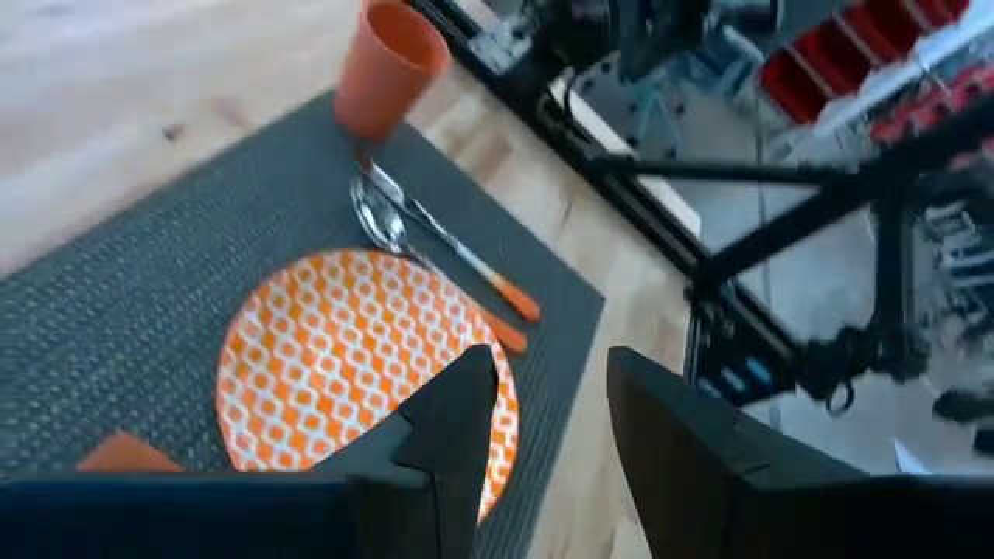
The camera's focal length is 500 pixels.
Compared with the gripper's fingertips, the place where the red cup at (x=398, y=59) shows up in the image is higher.
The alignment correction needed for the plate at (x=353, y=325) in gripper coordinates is 121 mm left and 101 mm down.
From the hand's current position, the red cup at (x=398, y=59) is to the left.
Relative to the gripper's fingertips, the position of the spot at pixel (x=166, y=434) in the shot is lower.
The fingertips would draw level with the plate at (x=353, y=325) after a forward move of 246 mm.
